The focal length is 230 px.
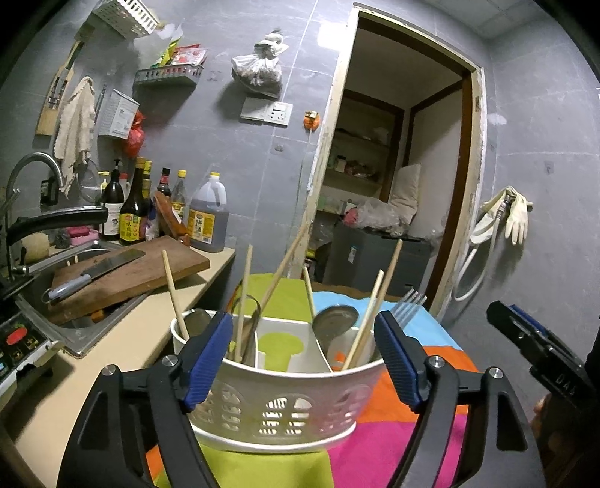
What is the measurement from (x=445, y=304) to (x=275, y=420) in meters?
1.05

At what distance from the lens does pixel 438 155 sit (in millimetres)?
1313

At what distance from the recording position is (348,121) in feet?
6.22

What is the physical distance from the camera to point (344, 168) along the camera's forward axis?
2.00m

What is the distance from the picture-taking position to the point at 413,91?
5.134ft

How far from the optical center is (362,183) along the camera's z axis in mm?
2059

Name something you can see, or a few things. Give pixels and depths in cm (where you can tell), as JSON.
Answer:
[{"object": "kitchen counter", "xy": [124, 334], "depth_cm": 24.7}, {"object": "cleaver", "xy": [94, 272]}, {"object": "cutting board", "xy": [150, 270], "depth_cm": 39.3}, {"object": "white utensil caddy", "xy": [274, 409], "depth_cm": 14.3}]

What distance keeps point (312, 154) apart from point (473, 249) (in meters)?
0.74

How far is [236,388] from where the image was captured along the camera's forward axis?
0.14 meters

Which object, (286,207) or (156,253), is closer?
(156,253)

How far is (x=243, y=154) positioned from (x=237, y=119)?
0.439ft

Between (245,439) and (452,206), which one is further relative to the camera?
(452,206)

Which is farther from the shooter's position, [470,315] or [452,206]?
[452,206]

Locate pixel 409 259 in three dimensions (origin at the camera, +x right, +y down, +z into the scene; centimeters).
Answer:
(64.4, 3.9, 127.1)

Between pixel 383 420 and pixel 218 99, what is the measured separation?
3.174 feet

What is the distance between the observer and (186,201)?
0.74 metres

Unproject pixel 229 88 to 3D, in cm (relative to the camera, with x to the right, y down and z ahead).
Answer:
(-25.9, -59.8, 64.7)

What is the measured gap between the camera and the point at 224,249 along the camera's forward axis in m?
0.77
